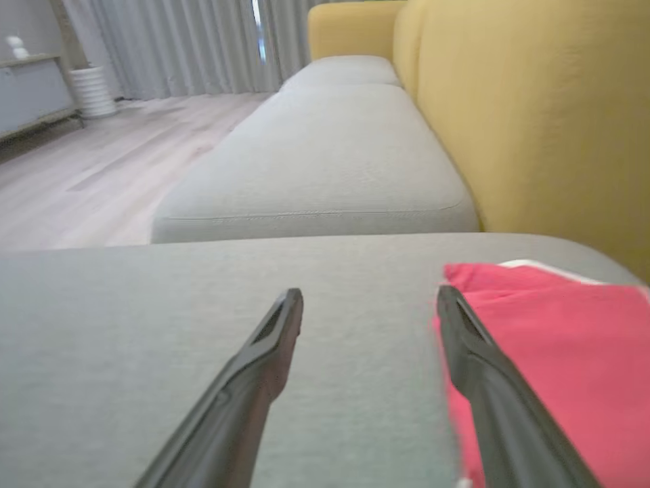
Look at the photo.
Where along the depth axis is the spot at pixel (183, 110), counting from the camera (m)? A rough figure will do. Answer in JSON. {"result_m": 3.0}
Who's farther from the camera here, the spot at pixel (164, 134) or the garment at (608, 366)? Answer in JSON. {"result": "spot at pixel (164, 134)"}
Tell me the distance from the viewpoint to the spot at pixel (136, 101). I need it in m. A rough figure will do. Answer in JSON. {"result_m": 3.6}
Say which is more distant from the camera: the spot at pixel (298, 17) or the spot at pixel (562, 303). Answer in JSON. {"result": "spot at pixel (298, 17)"}
